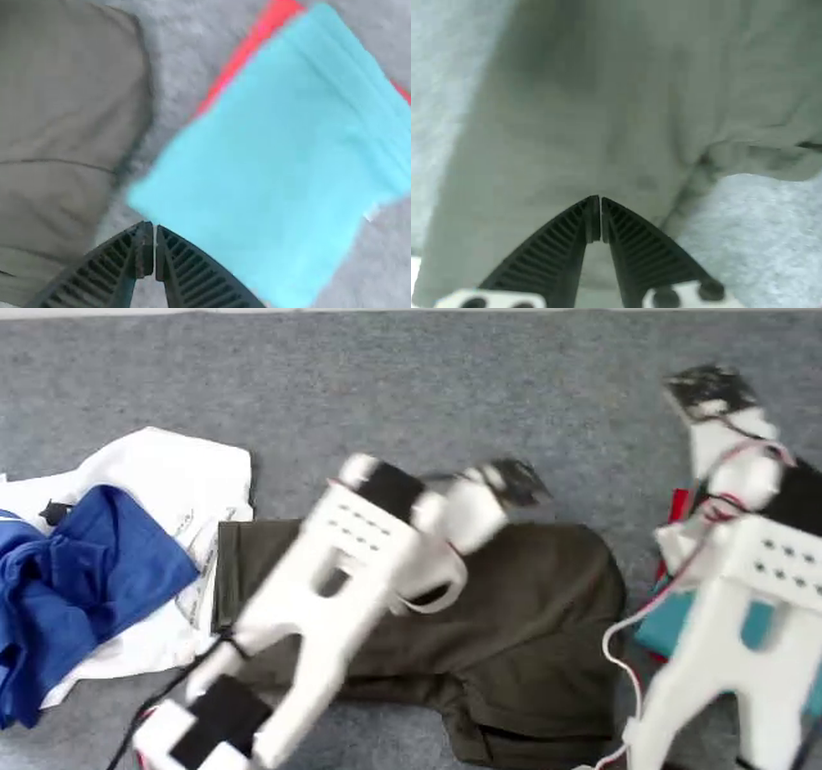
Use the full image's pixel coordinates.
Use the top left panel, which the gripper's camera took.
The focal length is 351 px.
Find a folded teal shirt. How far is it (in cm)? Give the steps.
Position in the image: (288, 159)
Edges: (210, 91), (371, 214)
Size in pixels = sqrt((371 - 210)^2 + (214 - 91)^2) = 203 px
Actual size ≈ 13.7 cm
Depth = focal length * actual size / size in pixels = 351 * 13.7 / 203 = 23.7 cm
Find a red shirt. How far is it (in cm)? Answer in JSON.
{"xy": [264, 27], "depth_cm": 22.9}
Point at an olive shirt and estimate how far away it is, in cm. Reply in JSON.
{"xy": [14, 105], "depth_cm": 23.2}
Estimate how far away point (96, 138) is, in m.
0.244
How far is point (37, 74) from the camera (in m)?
0.229
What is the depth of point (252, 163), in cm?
21.9
